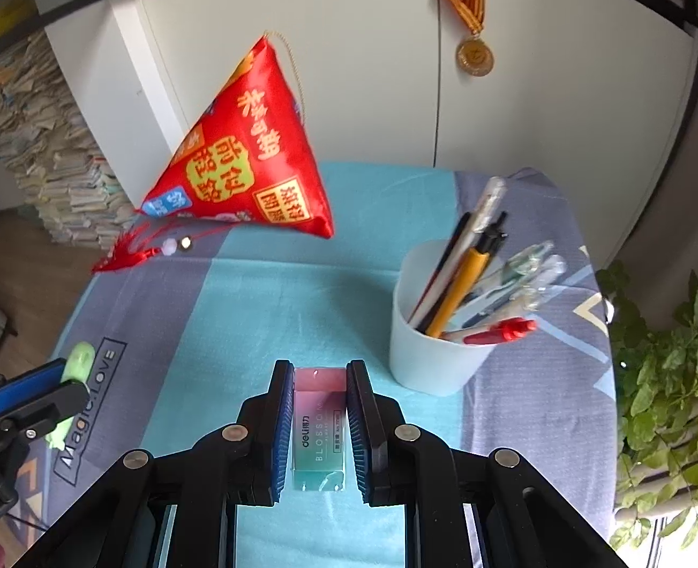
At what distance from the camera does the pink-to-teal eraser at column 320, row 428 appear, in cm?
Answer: 11.0 cm
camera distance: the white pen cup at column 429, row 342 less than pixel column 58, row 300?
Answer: Yes
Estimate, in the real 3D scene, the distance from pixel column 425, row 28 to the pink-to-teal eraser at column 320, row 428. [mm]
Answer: 547 mm
